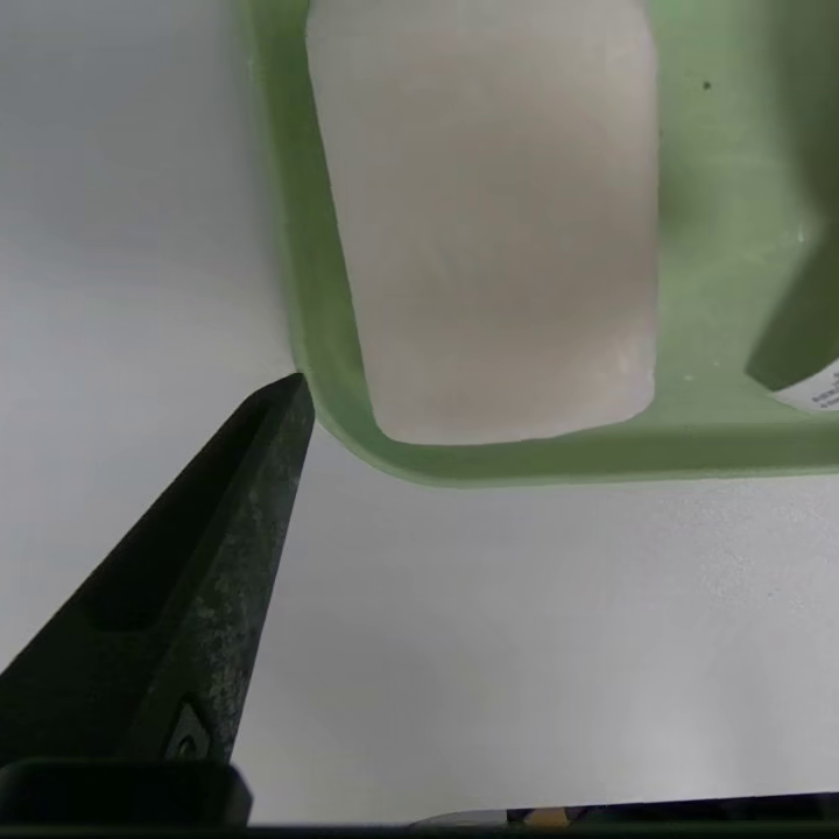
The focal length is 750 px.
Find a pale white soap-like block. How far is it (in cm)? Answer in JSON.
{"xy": [481, 94], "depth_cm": 12.9}
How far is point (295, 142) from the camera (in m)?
0.154
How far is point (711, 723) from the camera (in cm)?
24.3
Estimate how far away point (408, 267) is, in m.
0.141
